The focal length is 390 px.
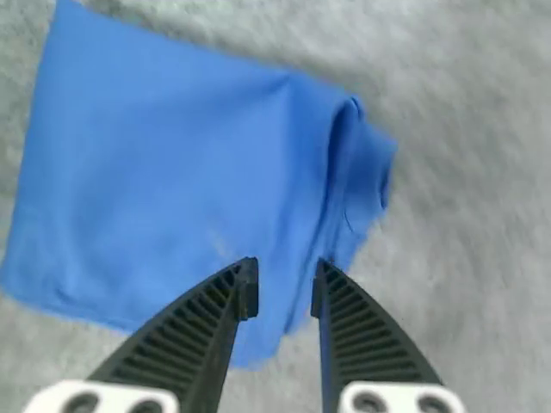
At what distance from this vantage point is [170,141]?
0.197 metres

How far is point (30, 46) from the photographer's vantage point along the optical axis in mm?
198

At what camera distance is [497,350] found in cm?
23.4

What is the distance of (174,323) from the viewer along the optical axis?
98 mm

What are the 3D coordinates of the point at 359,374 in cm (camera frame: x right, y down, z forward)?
(1.6, 3.6, 8.4)

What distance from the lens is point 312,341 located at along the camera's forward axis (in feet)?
0.751

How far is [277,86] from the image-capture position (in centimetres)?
19.4

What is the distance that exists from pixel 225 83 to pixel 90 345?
16.6cm

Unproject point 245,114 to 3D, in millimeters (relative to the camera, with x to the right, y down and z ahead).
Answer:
(-19, -47, 196)

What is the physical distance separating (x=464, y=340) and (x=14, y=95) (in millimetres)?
285

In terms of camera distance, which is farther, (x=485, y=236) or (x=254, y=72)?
(x=485, y=236)

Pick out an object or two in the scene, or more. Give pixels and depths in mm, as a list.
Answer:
- blue shirt [173,172]: 200 mm

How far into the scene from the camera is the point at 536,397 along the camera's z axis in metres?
0.241

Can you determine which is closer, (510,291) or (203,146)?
(203,146)

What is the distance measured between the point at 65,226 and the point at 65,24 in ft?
0.317

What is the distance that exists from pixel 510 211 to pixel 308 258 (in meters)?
0.118

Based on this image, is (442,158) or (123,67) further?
(442,158)

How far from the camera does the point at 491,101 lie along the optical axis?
0.211m
